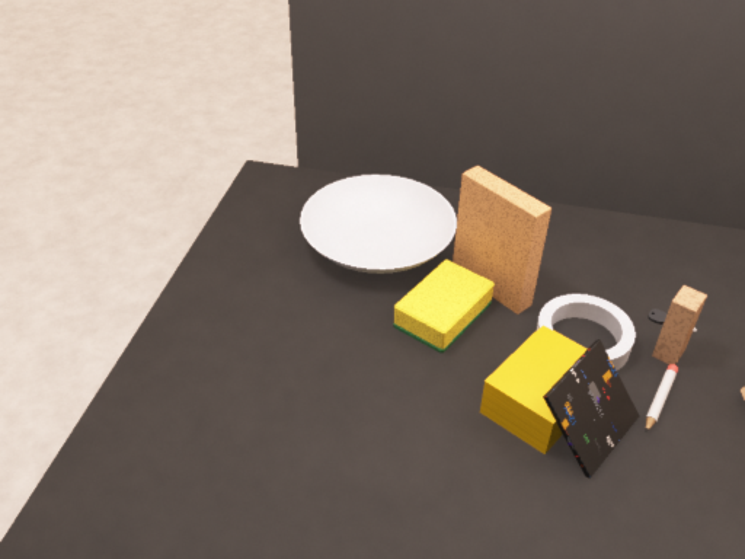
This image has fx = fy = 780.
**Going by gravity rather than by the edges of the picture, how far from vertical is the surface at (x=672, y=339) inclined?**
0 deg

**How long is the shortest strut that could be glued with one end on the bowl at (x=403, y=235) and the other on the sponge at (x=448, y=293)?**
1.1 cm

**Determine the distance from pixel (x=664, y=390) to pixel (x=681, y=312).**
8.1 cm

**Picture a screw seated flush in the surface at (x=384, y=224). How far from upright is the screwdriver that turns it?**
1 deg

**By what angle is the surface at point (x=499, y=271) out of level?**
90 deg

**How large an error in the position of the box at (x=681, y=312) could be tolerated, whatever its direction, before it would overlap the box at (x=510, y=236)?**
14.1 cm

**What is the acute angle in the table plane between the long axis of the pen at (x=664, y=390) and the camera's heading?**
31 deg

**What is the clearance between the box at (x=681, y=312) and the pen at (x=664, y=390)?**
0.6 cm

